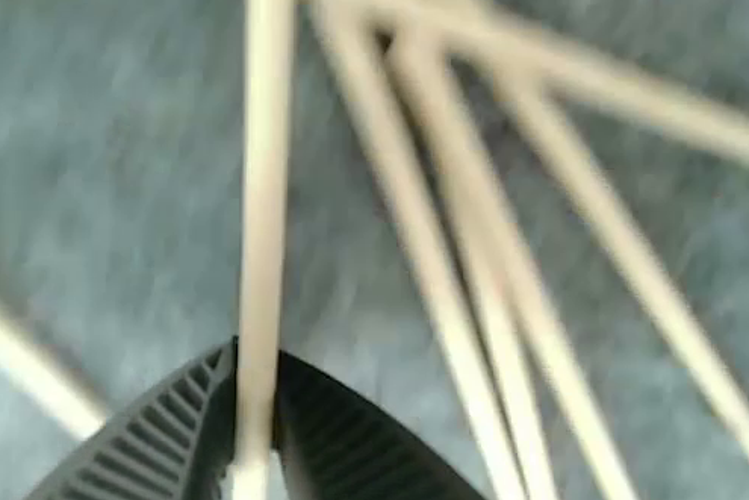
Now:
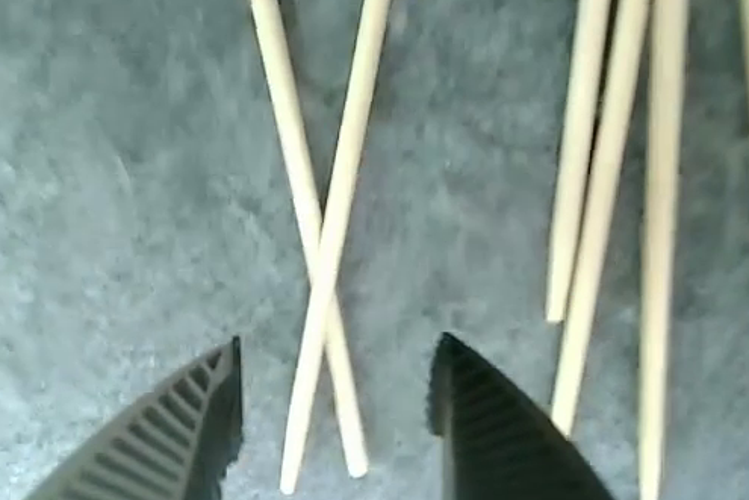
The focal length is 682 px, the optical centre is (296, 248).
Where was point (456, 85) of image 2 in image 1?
hidden
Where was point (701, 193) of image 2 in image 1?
[640, 408]
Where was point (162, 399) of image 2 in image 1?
on the gripper
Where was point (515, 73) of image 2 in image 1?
[394, 386]
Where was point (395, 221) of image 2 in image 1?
out of view
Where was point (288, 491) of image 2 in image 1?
out of view
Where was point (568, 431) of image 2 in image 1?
out of view
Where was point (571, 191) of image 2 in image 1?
[499, 462]
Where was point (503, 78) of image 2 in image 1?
[383, 395]
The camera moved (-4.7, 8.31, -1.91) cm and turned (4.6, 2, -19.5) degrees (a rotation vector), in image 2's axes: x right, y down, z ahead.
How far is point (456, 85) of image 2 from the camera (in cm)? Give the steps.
Match in image 1: hidden, so can't triangulate
Estimated depth ~ 15.7 cm
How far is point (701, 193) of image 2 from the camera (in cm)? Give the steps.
Match in image 1: (640, 408)
Lens distortion: small
Corrected for the turn = (640, 408) rotated by (-4.6, -2, 19.5) degrees = (538, 567)
Shift in y = 567 - 193 = 374 px
Pixels from centre = 567 - 248 = 319 px
Depth = (focal length * move down - pixels from centre * move ahead) / shift = (682 * 8.31 - 319 * (-1.91)) / 374 = (5667.42 - (-609.29)) / 374 = 6276.71 / 374 = 16.8 cm
